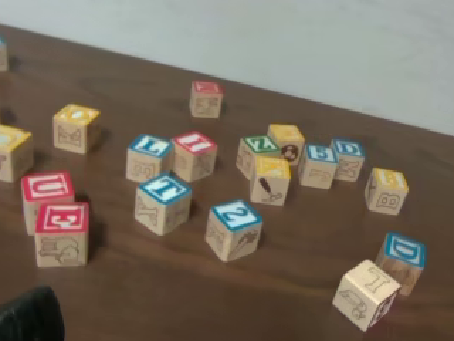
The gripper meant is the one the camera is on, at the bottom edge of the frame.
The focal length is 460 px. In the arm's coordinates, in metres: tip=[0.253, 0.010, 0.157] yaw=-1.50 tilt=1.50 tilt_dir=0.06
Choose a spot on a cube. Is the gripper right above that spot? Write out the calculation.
Cube: pixel (234, 220)
Going straight down, the gripper lands: below the picture
Offset right in the picture ~ -0.015 m
Offset up in the picture ~ 0.204 m
Picture right, in the arm's axes = (cos(yaw), sin(yaw)) = (cos(-1.50), sin(-1.50)) = (0.071, -0.997)
Picture up, in the arm's axes = (-sin(yaw), cos(yaw)) = (0.997, 0.071)
Move = offset right * picture right + offset up * picture up = -0.015 * (0.071, -0.997) + 0.204 * (0.997, 0.071) = (0.202, 0.029) m
Goal = tip + move = (0.253, 0.010) + (0.202, 0.029) = (0.455, 0.039) m
Length of the move = sqrt(0.202**2 + 0.029**2) = 0.204 m
Lined up (within 0.02 m)? 0.204 >= 0.02, so no
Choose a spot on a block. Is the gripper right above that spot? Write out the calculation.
Block: pixel (368, 290)
Going straight down, the gripper lands: below the picture
Offset right in the picture ~ 0.081 m
Offset up in the picture ~ 0.161 m
Picture right, in the arm's axes = (cos(yaw), sin(yaw)) = (cos(-1.50), sin(-1.50)) = (0.071, -0.997)
Picture up, in the arm's axes = (-sin(yaw), cos(yaw)) = (0.997, 0.071)
Move = offset right * picture right + offset up * picture up = 0.081 * (0.071, -0.997) + 0.161 * (0.997, 0.071) = (0.166, -0.069) m
Goal = tip + move = (0.253, 0.010) + (0.166, -0.069) = (0.419, -0.059) m
Length of the move = sqrt(0.166**2 + (-0.069)**2) = 0.180 m
Lined up (within 0.02 m)? 0.180 >= 0.02, so no
